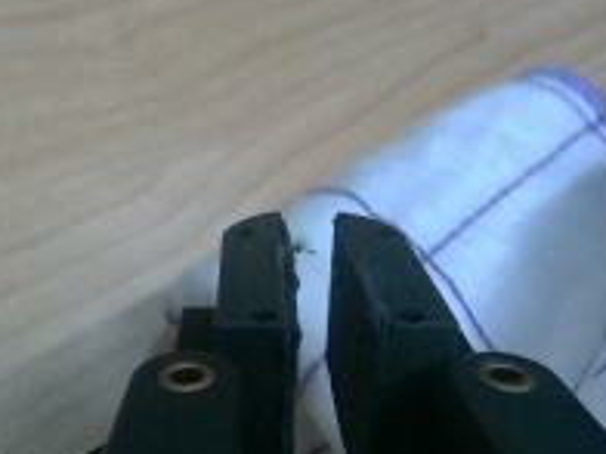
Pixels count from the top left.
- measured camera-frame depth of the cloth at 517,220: 0.18 m
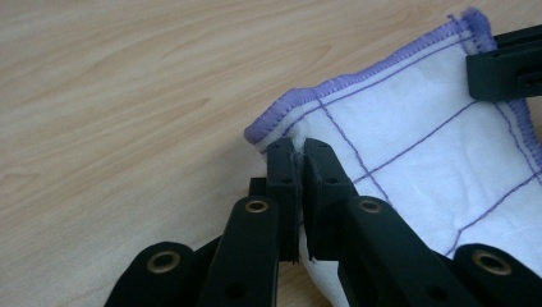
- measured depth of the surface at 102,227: 0.12 m
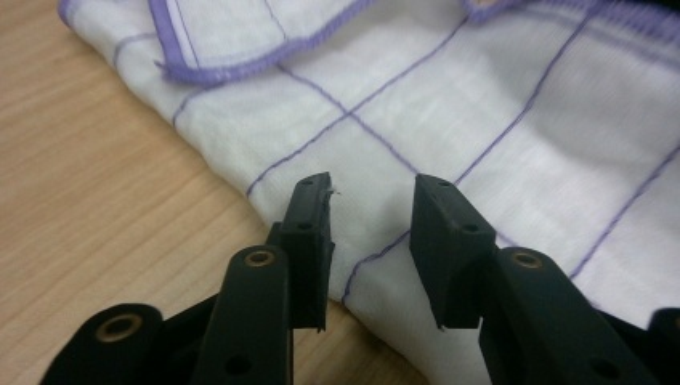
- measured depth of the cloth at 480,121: 0.14 m
